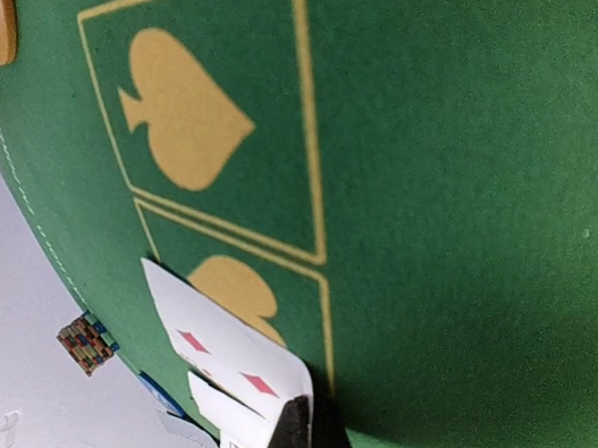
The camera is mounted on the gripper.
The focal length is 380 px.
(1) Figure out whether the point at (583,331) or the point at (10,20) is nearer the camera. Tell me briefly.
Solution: The point at (583,331).
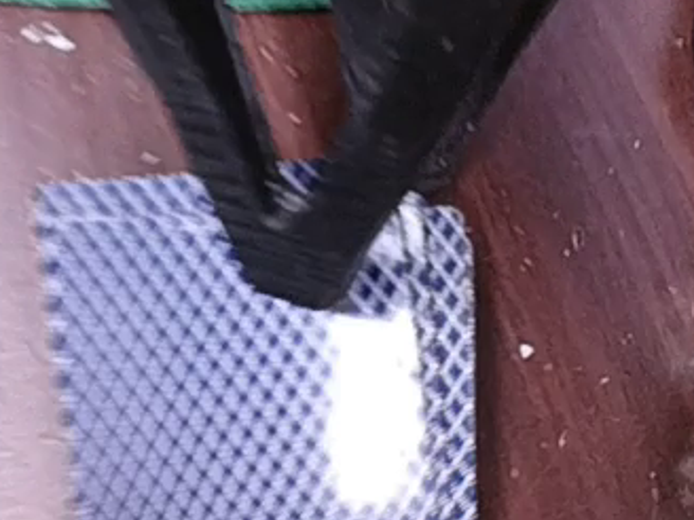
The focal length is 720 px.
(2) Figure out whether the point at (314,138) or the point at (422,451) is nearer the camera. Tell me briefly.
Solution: The point at (422,451).
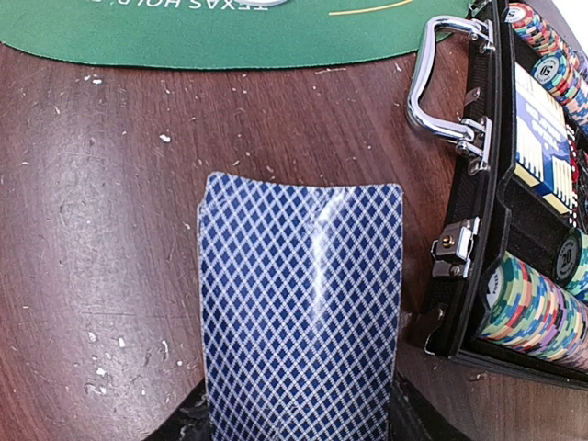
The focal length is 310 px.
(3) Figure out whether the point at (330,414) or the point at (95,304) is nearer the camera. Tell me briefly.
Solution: The point at (330,414).
